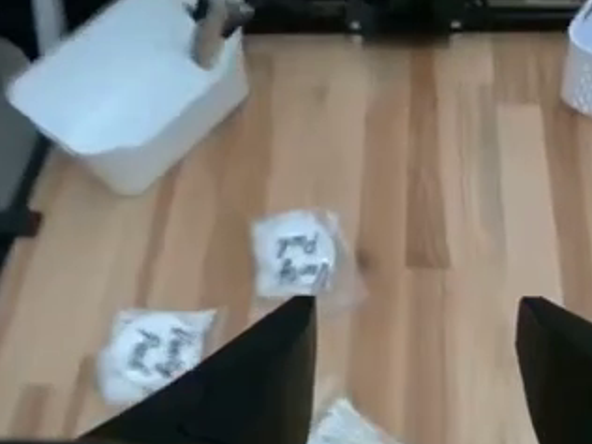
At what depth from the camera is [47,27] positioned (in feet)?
2.12

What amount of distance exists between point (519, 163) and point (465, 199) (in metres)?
0.07

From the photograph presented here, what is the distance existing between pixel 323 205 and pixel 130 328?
196mm

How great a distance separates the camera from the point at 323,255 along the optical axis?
51.1 cm

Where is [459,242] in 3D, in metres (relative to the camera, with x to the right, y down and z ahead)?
(0.145, 0.018, 0.522)

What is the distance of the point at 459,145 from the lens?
0.57 m

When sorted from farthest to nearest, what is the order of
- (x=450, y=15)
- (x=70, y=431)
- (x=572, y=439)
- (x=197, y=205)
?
(x=450, y=15), (x=197, y=205), (x=70, y=431), (x=572, y=439)

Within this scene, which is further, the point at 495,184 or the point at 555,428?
the point at 495,184

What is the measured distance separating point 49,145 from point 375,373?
408 millimetres

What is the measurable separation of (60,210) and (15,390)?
0.558ft

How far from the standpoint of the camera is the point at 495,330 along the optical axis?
47.7cm

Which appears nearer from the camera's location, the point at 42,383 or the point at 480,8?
the point at 42,383

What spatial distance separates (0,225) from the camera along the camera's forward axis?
594 mm

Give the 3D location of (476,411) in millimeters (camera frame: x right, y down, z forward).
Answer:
(137, 143, 448)

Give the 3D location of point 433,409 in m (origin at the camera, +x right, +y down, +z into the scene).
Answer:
(0.106, 0.142, 0.455)

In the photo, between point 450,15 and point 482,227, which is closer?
point 482,227

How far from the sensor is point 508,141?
0.57 metres

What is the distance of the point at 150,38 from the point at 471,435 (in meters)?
0.50

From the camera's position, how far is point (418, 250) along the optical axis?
1.719 feet

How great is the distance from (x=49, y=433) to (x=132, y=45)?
0.38 meters

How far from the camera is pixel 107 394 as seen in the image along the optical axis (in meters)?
0.47

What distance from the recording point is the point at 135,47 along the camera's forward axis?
0.65 m

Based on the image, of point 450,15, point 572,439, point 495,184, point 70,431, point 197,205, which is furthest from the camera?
point 450,15
